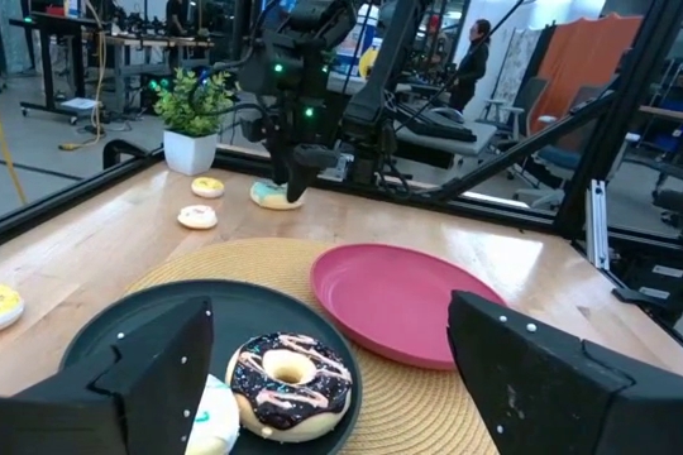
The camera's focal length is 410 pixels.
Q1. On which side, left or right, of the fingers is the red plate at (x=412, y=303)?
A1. right

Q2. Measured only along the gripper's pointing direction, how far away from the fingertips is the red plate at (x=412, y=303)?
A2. It's 27.2 cm.

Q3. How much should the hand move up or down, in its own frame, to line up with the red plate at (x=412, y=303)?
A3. Jog 15.7 cm down.

